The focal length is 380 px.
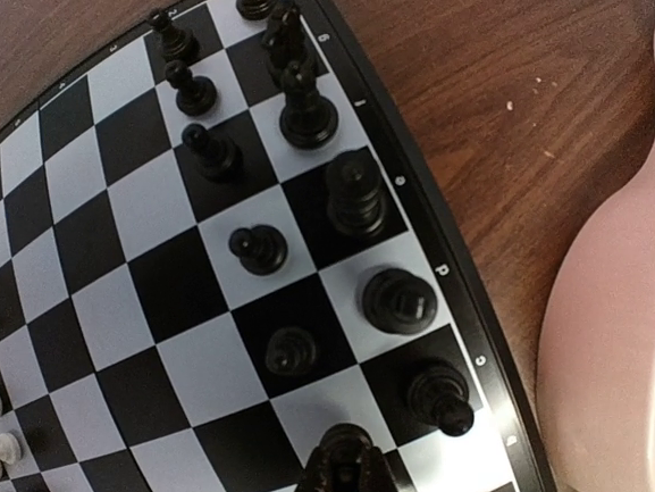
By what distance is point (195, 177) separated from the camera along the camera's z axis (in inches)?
5.02

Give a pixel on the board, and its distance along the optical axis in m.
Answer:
(151, 209), 0.128 m

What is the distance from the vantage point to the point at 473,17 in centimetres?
14.3

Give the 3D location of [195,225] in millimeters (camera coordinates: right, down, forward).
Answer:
(-45, -7, 125)

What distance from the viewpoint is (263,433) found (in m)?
0.12

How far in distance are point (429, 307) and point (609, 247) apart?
0.224 ft

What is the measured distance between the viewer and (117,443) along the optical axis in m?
0.12

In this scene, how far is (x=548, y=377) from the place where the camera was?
0.375 feet

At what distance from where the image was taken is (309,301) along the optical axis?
11.8 cm

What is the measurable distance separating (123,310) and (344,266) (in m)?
0.08

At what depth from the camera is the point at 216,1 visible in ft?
0.45

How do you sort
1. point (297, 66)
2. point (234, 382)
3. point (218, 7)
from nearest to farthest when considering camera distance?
point (297, 66) < point (234, 382) < point (218, 7)

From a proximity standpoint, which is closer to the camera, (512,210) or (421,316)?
(421,316)

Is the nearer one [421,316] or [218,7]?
[421,316]

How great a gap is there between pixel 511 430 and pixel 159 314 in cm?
12.6

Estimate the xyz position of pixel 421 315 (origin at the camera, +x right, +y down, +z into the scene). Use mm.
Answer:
(27, 20, 107)

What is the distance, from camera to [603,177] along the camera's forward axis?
12.9 cm
